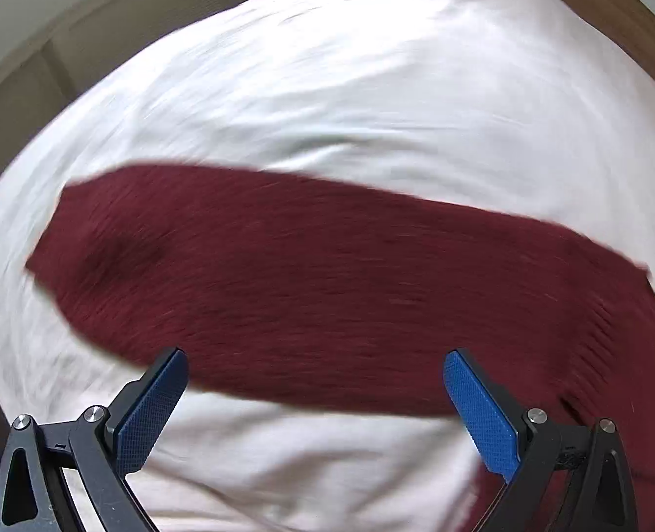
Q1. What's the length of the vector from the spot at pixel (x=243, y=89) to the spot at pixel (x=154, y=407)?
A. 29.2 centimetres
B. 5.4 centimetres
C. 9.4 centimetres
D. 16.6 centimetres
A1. A

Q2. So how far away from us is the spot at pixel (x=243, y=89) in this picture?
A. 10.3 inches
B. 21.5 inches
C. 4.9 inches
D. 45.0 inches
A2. A

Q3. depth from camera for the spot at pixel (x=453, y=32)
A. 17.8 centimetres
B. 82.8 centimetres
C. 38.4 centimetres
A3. C

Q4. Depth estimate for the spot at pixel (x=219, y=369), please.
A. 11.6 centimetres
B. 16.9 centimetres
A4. B

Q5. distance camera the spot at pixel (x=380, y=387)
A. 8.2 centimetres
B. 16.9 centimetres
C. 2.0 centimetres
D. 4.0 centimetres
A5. B

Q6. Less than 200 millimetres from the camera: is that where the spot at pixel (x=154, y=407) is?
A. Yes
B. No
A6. A

